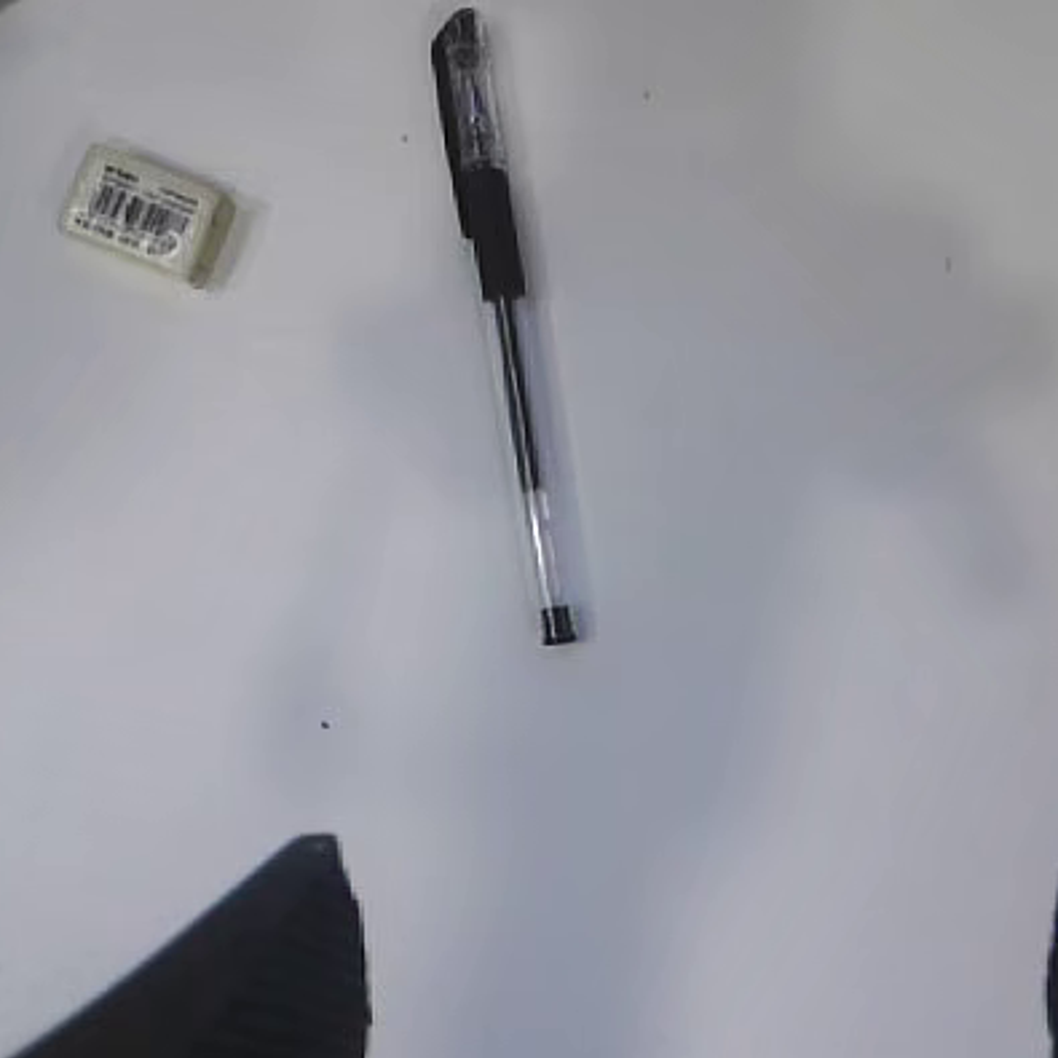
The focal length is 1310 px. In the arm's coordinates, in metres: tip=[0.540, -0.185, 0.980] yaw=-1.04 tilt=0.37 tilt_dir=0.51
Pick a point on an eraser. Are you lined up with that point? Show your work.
Eraser: at (148, 215)
Going straight down, the gripper lands at: (679, 658)
Offset right in the picture ≈ -0.122 m
Offset up in the picture ≈ 0.105 m
Picture right, in the arm's axes = (cos(yaw), sin(yaw)) = (cos(-1.04), sin(-1.04)) = (0.506, -0.862)
Picture up, in the arm's axes = (-sin(yaw), cos(yaw)) = (0.862, 0.506)
Move = offset right × picture right + offset up × picture up = -0.122 × (0.506, -0.862) + 0.105 × (0.862, 0.506) = (0.029, 0.158) m
Goal = tip + move = (0.540, -0.185) + (0.029, 0.158) = (0.569, -0.027) m
Distance to move = √(0.029² + 0.158²) = 0.161 m
Lined up (within 0.02 m)? 0.161 ≥ 0.02, so no
